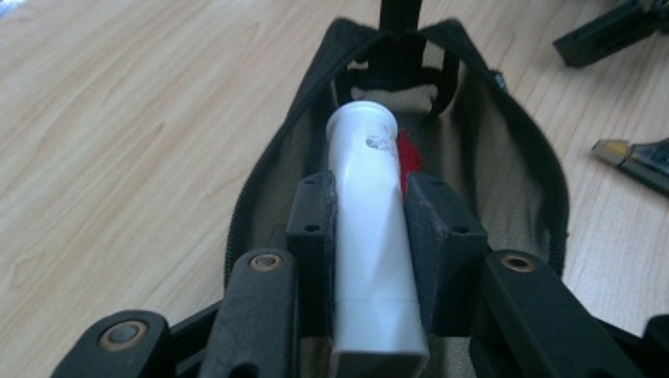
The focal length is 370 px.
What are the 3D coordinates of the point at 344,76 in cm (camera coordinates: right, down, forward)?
(0.5, -5.6, 18.6)

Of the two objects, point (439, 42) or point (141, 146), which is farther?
point (141, 146)

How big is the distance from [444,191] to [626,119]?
172 mm

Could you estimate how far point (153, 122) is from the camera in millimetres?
226

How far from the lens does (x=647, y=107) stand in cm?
20.2

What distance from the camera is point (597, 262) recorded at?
16.6 cm

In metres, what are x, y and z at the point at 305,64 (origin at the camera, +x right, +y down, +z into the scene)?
(-0.019, -0.079, 0.238)

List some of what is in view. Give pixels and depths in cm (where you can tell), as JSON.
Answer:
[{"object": "white plastic tube", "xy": [370, 244], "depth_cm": 9.3}, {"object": "open black pouch", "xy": [504, 150]}]

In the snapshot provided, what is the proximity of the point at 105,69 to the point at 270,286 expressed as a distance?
25.6cm

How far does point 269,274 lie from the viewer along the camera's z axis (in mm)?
69

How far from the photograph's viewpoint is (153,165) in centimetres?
21.1

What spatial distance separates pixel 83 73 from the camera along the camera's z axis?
0.829 ft

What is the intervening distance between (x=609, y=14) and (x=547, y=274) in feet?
0.635

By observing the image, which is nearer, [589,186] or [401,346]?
[401,346]

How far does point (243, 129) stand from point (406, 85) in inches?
3.77

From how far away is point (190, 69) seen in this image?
0.245m

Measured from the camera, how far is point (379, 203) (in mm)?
103

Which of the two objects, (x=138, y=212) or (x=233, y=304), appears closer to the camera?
(x=233, y=304)
